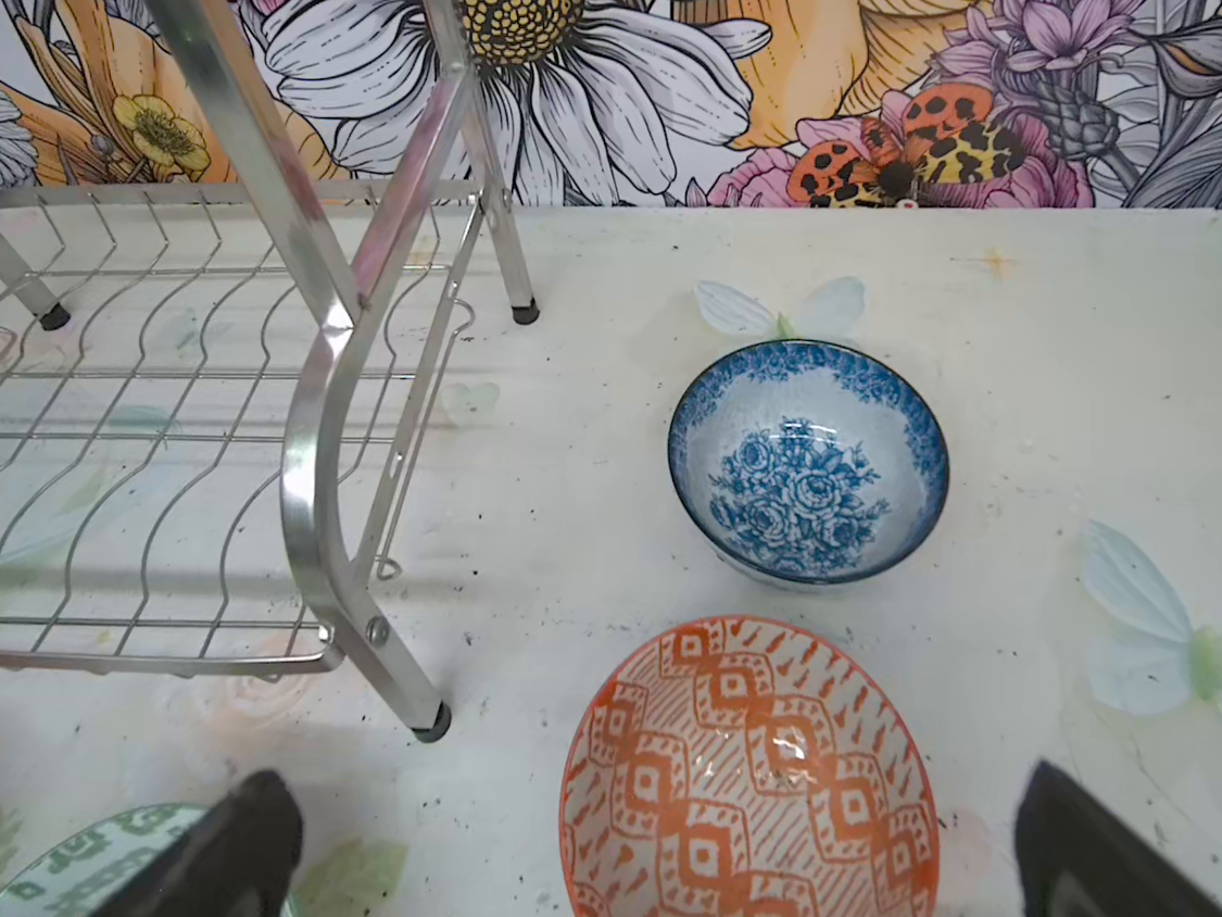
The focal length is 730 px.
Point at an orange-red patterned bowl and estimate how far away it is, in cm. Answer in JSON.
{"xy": [748, 819], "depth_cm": 26.9}
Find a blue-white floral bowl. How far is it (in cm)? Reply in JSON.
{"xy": [808, 461], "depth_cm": 36.0}
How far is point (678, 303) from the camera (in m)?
0.451
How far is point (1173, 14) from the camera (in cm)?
41.7
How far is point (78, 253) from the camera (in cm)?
52.0
